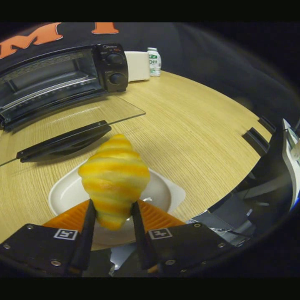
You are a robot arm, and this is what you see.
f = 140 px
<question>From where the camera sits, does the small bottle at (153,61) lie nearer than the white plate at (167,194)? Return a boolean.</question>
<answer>false</answer>
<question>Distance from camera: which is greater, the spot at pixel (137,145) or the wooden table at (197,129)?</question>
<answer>wooden table at (197,129)</answer>
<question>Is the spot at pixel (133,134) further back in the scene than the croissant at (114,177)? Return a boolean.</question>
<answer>true</answer>
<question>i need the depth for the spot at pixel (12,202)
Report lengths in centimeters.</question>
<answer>11.8</answer>
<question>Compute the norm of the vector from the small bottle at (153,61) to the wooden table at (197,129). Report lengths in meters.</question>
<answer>0.411</answer>
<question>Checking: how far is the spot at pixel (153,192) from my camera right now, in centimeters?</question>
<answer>17.0</answer>
